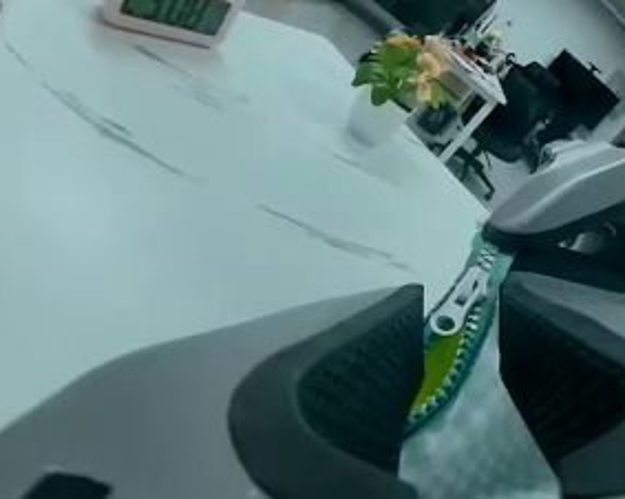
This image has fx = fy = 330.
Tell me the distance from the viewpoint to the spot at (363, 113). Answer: around 38.3 centimetres
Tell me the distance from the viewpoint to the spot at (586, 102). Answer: around 264.0 centimetres
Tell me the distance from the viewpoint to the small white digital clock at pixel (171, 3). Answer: around 28.7 centimetres
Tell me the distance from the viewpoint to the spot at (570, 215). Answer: around 10.3 centimetres
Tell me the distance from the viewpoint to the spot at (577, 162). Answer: around 10.4 centimetres
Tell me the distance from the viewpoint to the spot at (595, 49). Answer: around 246.2 centimetres
